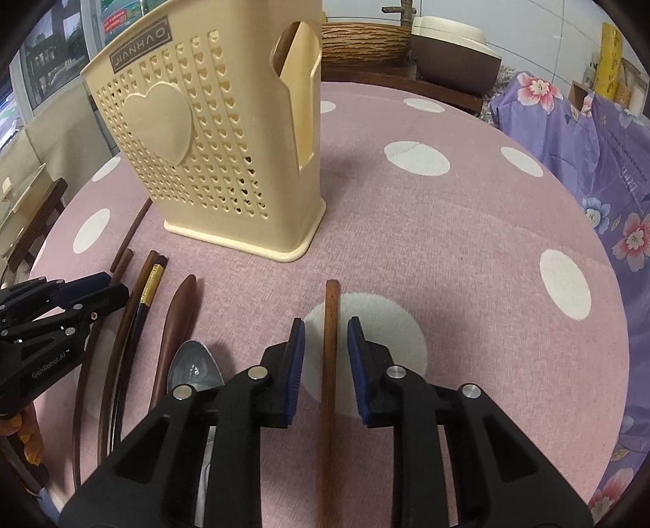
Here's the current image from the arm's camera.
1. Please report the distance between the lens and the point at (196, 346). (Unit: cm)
10.6
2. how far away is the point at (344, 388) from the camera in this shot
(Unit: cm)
11.2
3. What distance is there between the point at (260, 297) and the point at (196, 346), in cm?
4.9
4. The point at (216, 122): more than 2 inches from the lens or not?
Yes.
